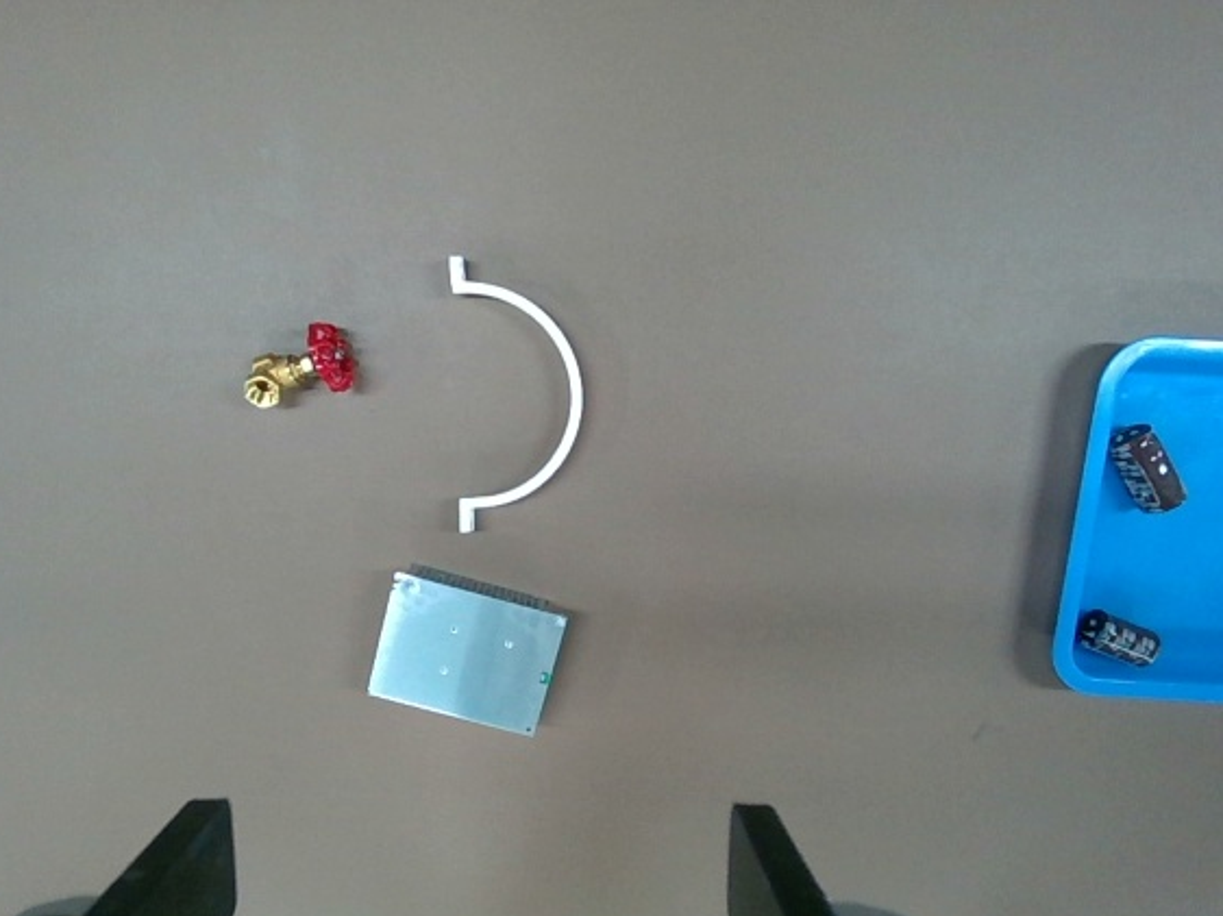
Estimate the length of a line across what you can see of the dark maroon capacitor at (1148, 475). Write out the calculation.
Physical size ≈ 6.6 cm
Edges: (1125, 428), (1166, 509)
Apparent size = √((1166 − 1125)² + (509 − 428)²) = 91 px
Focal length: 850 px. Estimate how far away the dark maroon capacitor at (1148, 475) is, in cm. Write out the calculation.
Depth = focal length × physical size ÷ apparent size = 850 × 6.6 ÷ 91 = 61.6 cm
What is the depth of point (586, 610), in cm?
65.6
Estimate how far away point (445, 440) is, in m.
0.636
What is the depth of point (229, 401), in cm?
63.4
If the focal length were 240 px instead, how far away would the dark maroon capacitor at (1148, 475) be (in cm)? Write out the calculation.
Depth = focal length × physical size ÷ apparent size = 240 × 6.6 ÷ 91 = 17.4 cm
